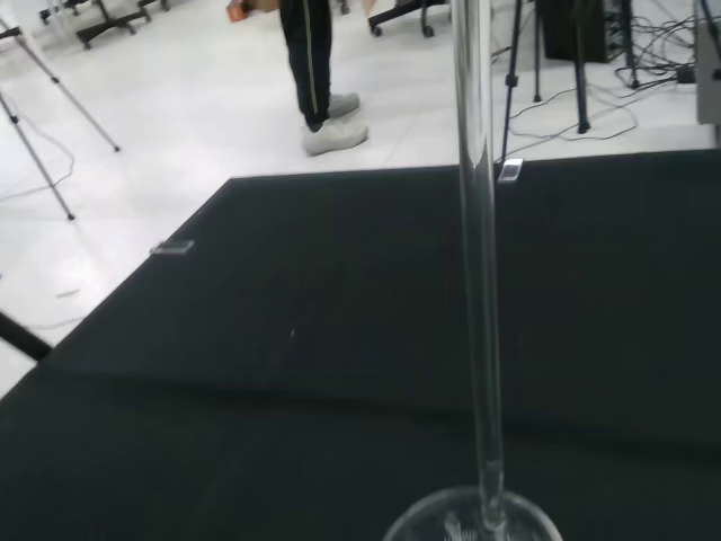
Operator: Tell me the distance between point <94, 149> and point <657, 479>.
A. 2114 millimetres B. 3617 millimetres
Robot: B.
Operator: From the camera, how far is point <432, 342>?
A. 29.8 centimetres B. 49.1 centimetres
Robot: B.
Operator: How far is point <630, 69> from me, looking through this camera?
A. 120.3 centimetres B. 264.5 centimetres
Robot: B.
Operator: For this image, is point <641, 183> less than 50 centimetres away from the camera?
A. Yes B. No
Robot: B.
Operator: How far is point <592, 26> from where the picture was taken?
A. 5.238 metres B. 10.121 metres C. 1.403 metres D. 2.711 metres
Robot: D.
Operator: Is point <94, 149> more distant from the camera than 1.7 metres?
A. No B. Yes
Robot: B.
